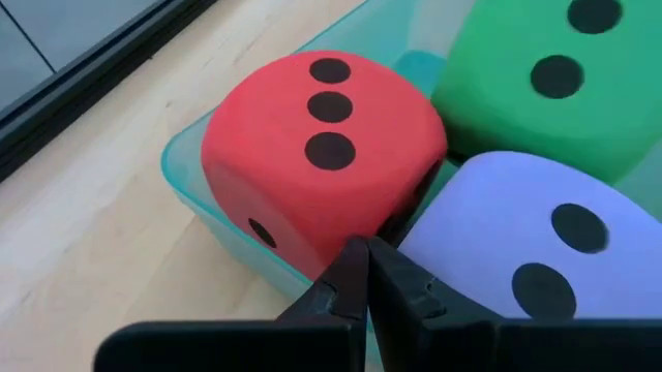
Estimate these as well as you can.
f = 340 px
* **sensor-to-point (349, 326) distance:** 35 millimetres
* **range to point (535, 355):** 36 millimetres
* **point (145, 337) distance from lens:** 35 millimetres
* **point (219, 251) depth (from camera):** 177 millimetres
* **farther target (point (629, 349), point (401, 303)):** point (401, 303)
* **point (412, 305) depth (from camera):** 63 millimetres
